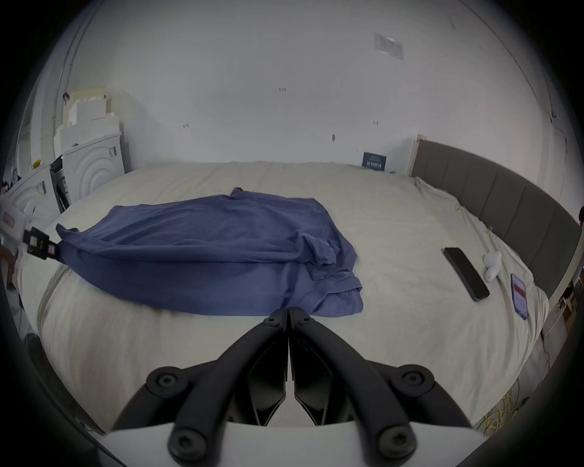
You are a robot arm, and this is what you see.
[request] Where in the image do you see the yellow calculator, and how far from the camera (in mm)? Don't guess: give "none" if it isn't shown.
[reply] none
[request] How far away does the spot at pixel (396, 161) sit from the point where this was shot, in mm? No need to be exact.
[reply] 1034 millimeters
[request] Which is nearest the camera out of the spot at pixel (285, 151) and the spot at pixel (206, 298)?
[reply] the spot at pixel (206, 298)
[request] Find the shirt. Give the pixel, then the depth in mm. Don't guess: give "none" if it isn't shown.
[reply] (205, 246), 253 millimeters
